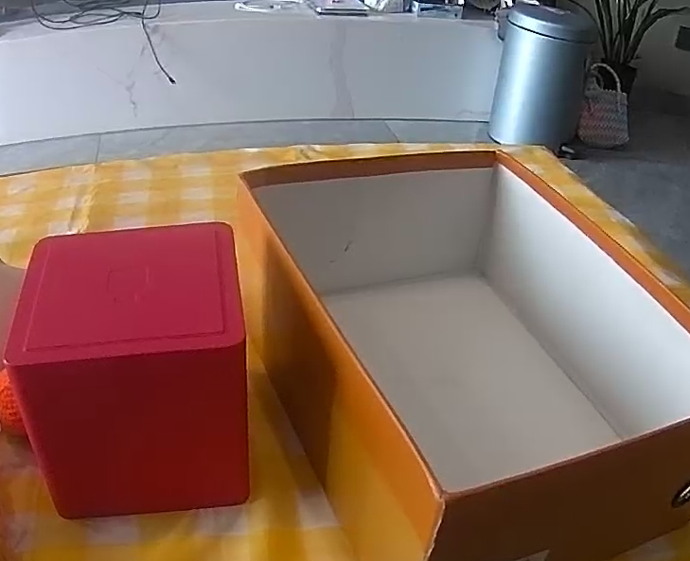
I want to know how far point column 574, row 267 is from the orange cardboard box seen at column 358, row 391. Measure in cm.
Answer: 23.0 cm
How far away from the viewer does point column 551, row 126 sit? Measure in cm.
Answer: 186.6 cm
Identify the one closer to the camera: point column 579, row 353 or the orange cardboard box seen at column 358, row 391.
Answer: The orange cardboard box seen at column 358, row 391
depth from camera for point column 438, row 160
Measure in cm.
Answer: 53.7 cm
